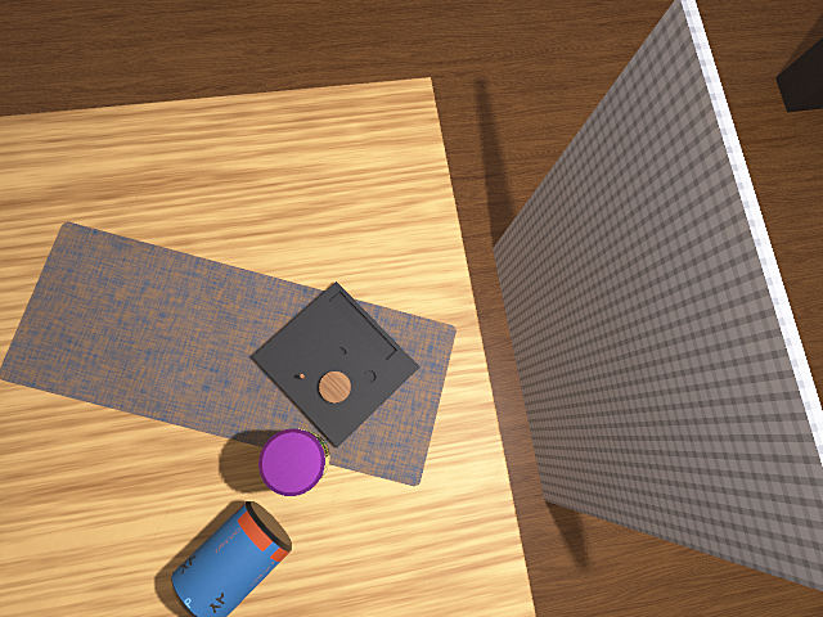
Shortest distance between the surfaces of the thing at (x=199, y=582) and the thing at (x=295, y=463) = 3.5 centimeters
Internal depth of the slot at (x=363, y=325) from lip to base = 0.6 centimeters
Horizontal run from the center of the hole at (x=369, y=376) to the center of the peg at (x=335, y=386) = 4.4 centimeters
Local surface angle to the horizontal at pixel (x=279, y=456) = 0°
